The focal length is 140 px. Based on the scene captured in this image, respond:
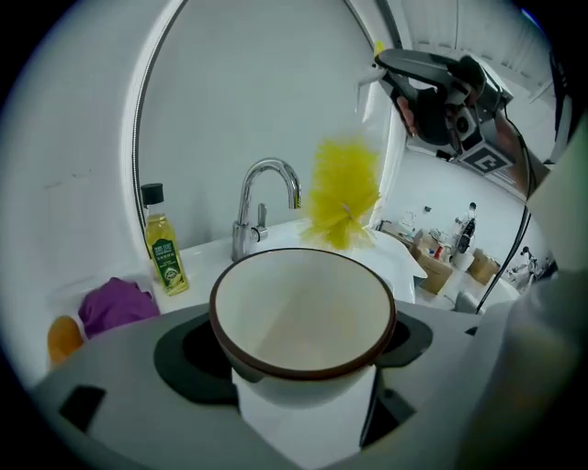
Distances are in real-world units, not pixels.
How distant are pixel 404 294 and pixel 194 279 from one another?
0.624m

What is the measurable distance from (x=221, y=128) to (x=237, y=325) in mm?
474

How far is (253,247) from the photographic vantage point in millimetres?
412

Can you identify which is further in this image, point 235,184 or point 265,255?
point 235,184

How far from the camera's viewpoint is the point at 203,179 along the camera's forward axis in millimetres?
346

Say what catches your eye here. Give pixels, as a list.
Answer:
- bristles (342, 194)
- cup (302, 313)

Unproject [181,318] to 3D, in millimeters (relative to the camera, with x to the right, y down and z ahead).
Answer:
(-69, 52, 62)

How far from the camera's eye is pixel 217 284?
3.01 inches

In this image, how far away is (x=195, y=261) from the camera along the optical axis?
28.6 cm

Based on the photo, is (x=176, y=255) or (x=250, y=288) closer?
(x=250, y=288)

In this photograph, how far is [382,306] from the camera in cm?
7.0

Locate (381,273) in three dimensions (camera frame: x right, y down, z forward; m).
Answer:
(0.329, 0.151, 0.467)

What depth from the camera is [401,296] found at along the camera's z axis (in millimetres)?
378

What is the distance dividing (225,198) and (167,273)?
299mm

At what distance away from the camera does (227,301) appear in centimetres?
7.0

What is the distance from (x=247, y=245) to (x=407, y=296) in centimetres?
54.5

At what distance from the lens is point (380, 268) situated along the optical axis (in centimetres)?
48.9

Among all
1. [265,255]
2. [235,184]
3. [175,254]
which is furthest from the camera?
[235,184]
